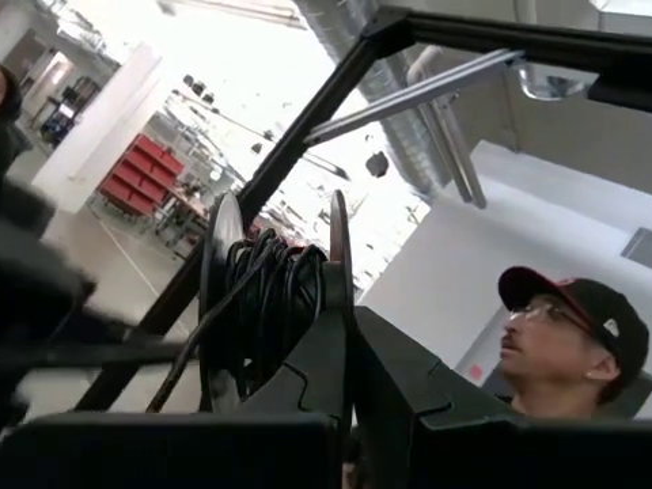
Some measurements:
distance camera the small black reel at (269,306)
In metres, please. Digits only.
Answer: 0.118
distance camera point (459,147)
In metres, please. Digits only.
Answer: 3.048
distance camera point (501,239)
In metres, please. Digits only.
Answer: 3.267
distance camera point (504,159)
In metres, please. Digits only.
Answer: 3.507
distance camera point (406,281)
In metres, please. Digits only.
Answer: 3.516
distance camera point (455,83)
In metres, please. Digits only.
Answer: 0.568
